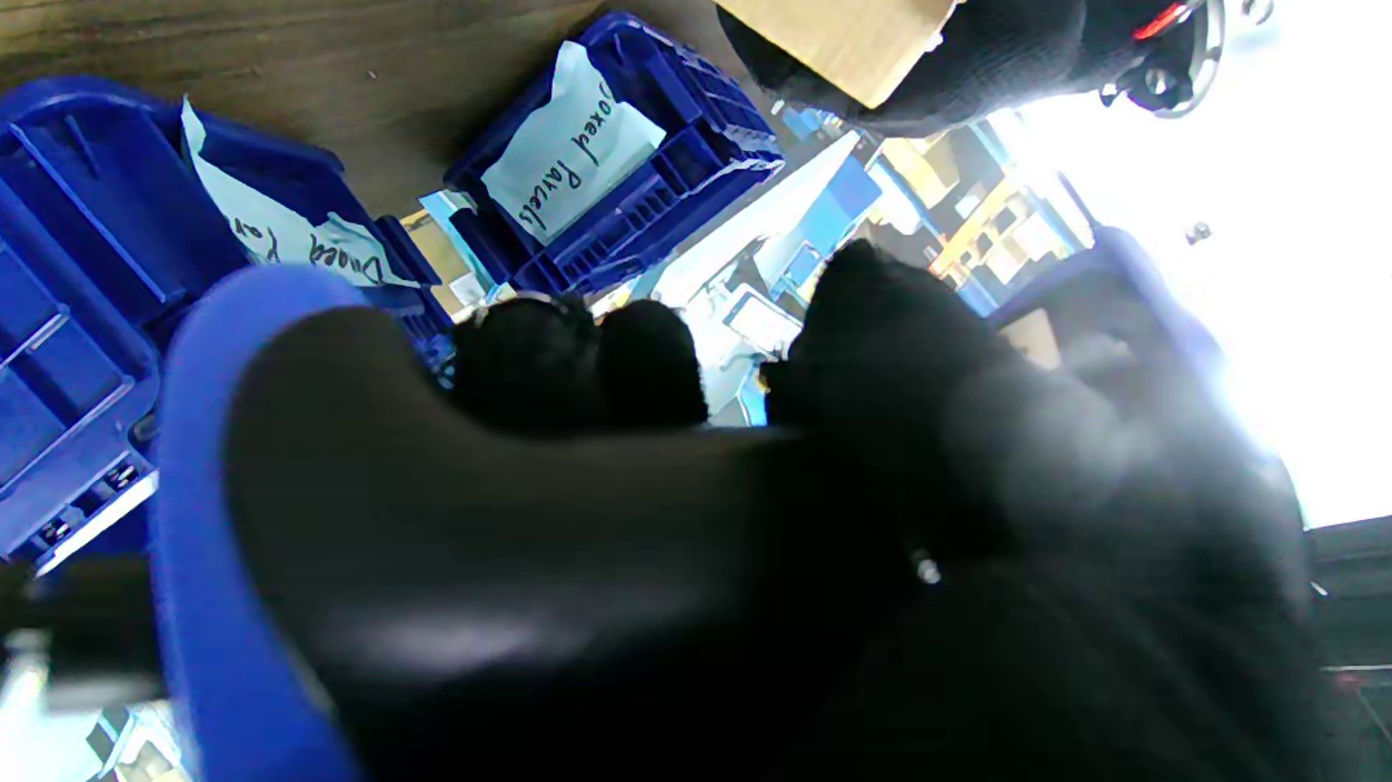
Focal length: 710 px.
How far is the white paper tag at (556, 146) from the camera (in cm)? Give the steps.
Real span ≈ 12.5 cm
Edges: (497, 204), (612, 94)
Span in pixels = √((612 - 497)² + (204 - 94)²) = 159 px
Distance = focal length × real span / span in pixels = 710 × 12.5 / 159 = 55.8 cm
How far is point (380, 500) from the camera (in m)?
0.071
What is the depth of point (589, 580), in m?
0.071
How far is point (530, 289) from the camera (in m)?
0.558
